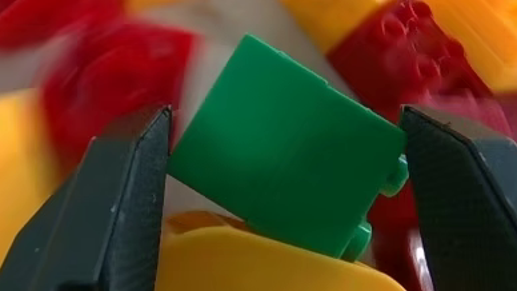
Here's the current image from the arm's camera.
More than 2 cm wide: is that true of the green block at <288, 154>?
Yes.
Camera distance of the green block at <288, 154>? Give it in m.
Roughly 0.10 m.
